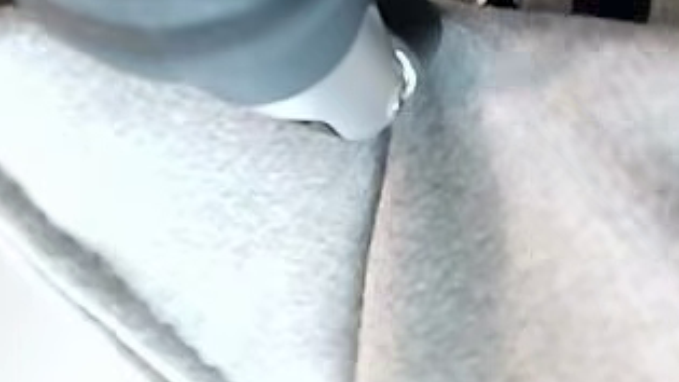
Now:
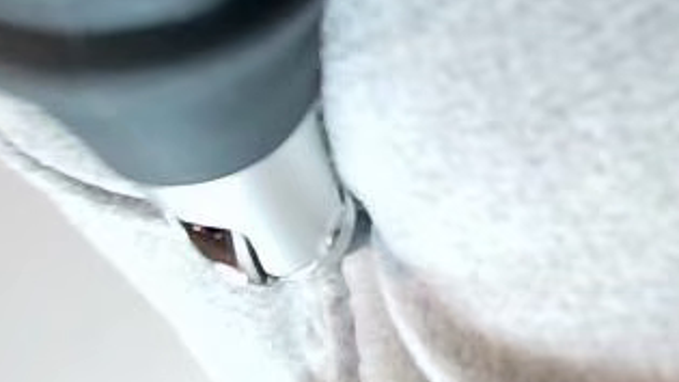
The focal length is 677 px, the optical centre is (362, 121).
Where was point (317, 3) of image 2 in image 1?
on the gripper
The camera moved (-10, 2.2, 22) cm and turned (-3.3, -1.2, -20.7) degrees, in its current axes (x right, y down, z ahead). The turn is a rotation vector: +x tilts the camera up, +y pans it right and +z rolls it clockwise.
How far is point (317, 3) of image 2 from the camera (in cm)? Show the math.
In image 1: it moves with the camera, so can't triangulate
Depth ≈ 7.4 cm
